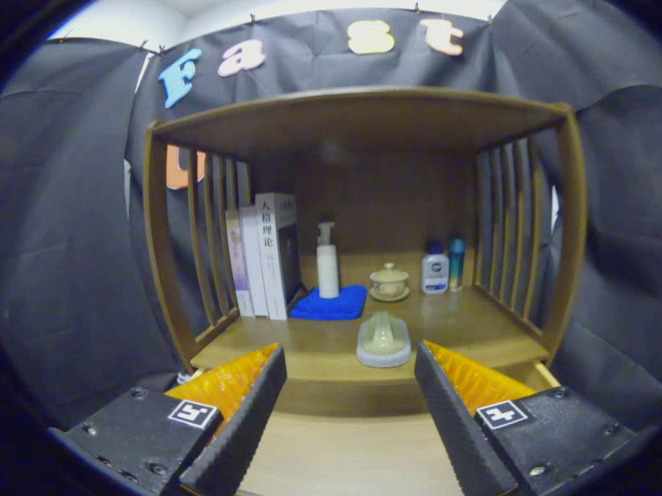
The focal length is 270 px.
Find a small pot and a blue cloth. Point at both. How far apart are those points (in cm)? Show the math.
Small pot: pixel (386, 279), depth ≈ 54.2 cm
Blue cloth: pixel (343, 308), depth ≈ 49.7 cm
Difference across the image ≈ 10.5 cm
Depth difference = 54.2 - 49.7 = 4.5 cm
Total distance = √(difference across the image² + depth difference²) = √(10.5² + 4.5²) = 11.4 cm
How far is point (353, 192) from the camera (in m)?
0.588
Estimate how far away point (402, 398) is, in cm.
32.0
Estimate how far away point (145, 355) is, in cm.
92.4
